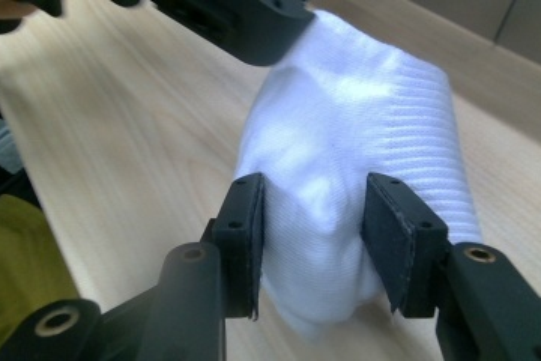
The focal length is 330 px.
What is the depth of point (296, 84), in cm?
9.3
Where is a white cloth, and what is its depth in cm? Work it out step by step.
Pixel: (352, 118)
Edge pixels: (268, 185), (458, 139)
Size in pixels = √((458 − 268)² + (185 − 139)²) = 195 px
Real size ≈ 5.7 cm
Depth = focal length × real size ÷ size in pixels = 330 × 5.7 ÷ 195 = 9.6 cm
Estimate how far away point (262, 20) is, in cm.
8.7
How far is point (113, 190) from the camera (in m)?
0.157
